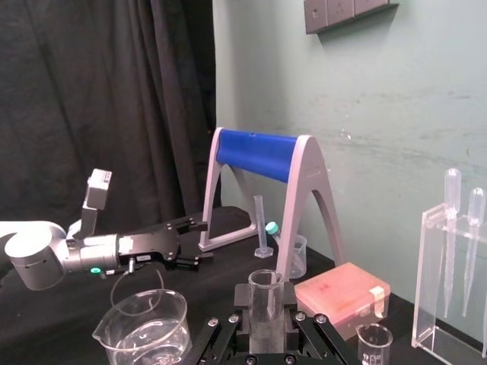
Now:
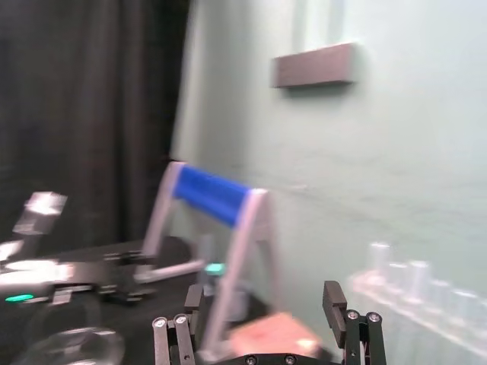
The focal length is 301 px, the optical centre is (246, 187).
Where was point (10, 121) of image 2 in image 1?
[62, 119]
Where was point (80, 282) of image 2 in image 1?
[143, 252]
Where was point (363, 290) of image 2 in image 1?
[440, 226]
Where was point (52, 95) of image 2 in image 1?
[92, 88]
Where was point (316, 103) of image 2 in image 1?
[356, 40]
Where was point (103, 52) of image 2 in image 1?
[130, 35]
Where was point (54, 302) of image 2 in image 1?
[122, 273]
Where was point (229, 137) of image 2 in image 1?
[267, 98]
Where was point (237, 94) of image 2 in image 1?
[269, 51]
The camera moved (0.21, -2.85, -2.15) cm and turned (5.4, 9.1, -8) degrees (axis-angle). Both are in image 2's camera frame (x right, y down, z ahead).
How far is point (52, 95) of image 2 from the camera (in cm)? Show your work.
Same point in image 1: (92, 88)
Lens distortion: small
Without the rotation = (92, 88) rotated by (-5.4, -9.1, 8) degrees = (47, 86)
Parallax in y = 86 - 95 = -9 px, too small to triangulate
Depth ≈ 108.6 cm
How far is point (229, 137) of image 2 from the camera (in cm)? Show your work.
Same point in image 1: (267, 98)
Lens distortion: small
Without the rotation = (267, 98) rotated by (-5.4, -9.1, 8) degrees = (229, 129)
Parallax in y = 129 - 137 = -8 px, too small to triangulate
Depth ≈ 117.2 cm
